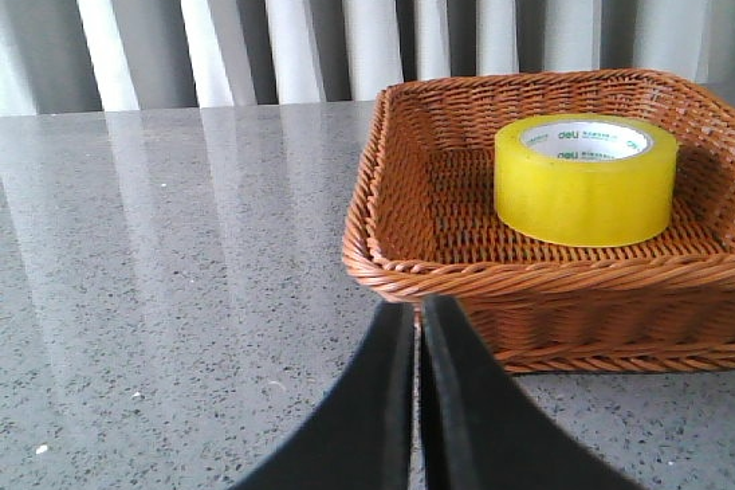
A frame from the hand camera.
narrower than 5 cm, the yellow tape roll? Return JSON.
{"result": false}
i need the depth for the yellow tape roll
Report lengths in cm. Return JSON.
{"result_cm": 37.3}
